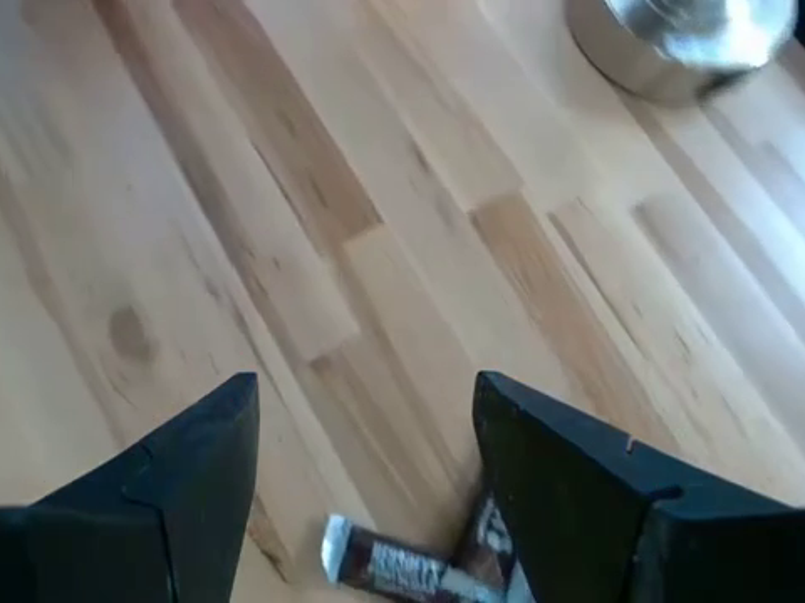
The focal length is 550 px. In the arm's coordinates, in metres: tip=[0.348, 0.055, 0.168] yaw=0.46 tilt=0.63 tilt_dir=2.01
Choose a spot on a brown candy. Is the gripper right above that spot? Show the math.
Brown candy: pixel (388, 566)
Going straight down, the gripper lands at: (338, 430)
Error right in the image ≈ 0.022 m
Error up in the image ≈ -0.063 m
Image right, in the arm's axes = (cos(yaw), sin(yaw)) = (cos(0.46), sin(0.46)) = (0.896, 0.444)
Image up, in the arm's axes = (-sin(yaw), cos(yaw)) = (-0.444, 0.896)
Move = error right × image right + error up × image up = 0.022 × (0.896, 0.444) + (-0.063) × (-0.444, 0.896) = (0.048, -0.047) m
New position = tip + move = (0.348, 0.055) + (0.048, -0.047) = (0.396, 0.008) m
Distance to move = √(0.048² + (-0.047)²) = 0.067 m
Lined up (within 0.02 m)? 0.067 ≥ 0.02, so no
